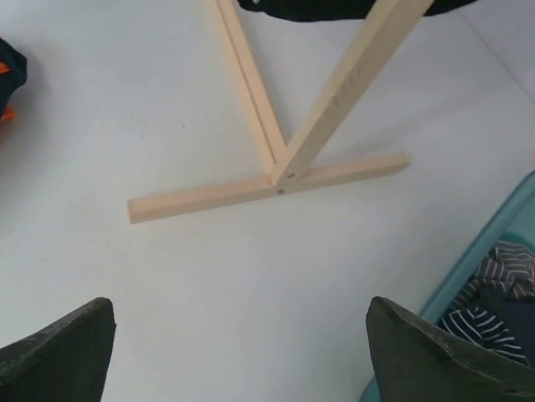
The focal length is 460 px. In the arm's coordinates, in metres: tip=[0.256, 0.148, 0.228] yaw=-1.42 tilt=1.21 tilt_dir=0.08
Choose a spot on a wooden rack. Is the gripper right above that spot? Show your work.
Wooden rack: pixel (290, 177)
Spot straight below the gripper: (187, 362)
Offset right in the picture ~ 0.080 m
Offset up in the picture ~ 0.156 m
Picture right, in the arm's axes = (cos(yaw), sin(yaw)) = (cos(-1.42), sin(-1.42)) = (0.150, -0.989)
Picture up, in the arm's axes = (-sin(yaw), cos(yaw)) = (0.989, 0.150)
Move = offset right * picture right + offset up * picture up = 0.080 * (0.150, -0.989) + 0.156 * (0.989, 0.150) = (0.166, -0.056) m
Goal = tip + move = (0.256, 0.148) + (0.166, -0.056) = (0.422, 0.092) m
Length of the move = sqrt(0.166**2 + (-0.056)**2) = 0.175 m
Lined up (within 0.02 m)? 0.175 >= 0.02, so no
